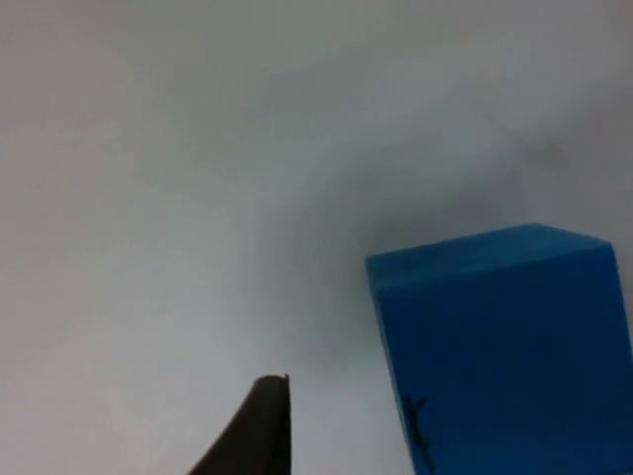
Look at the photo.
* **the spot at pixel <169, 301> camera distance:** 17.3 cm
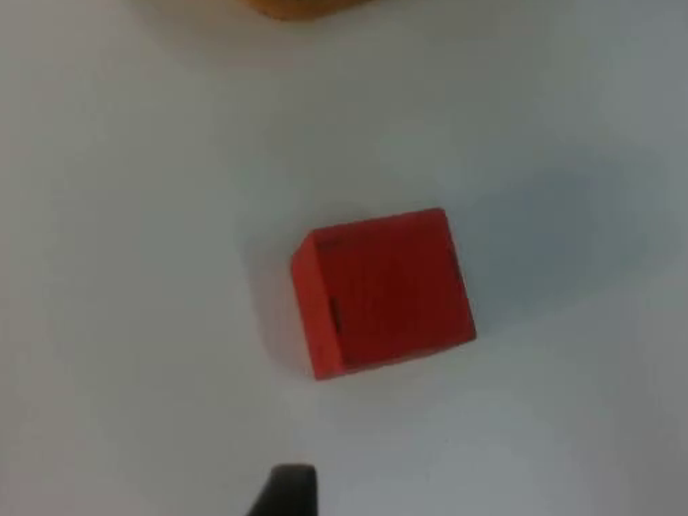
* **the spot at pixel <286, 424> camera distance:** 30.7 cm
